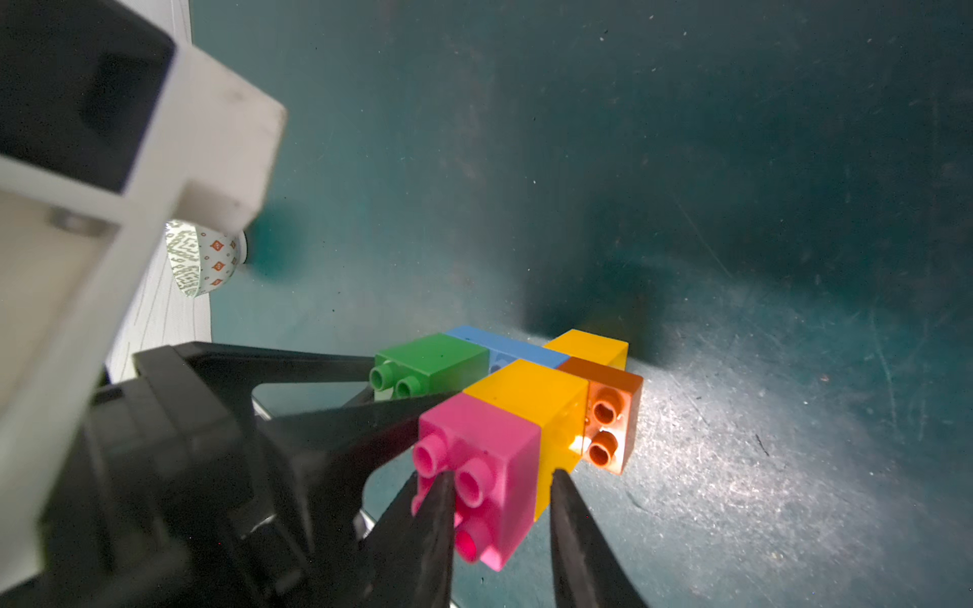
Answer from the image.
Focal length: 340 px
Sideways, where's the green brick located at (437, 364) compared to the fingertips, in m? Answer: Around 0.024 m to the left.
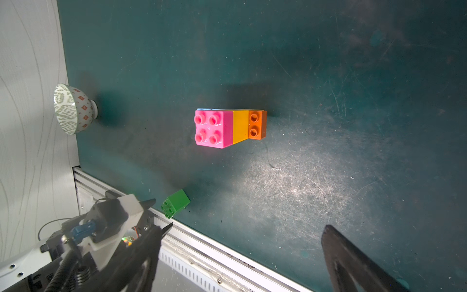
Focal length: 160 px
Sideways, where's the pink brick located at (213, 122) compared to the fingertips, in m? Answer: Around 0.024 m to the left.
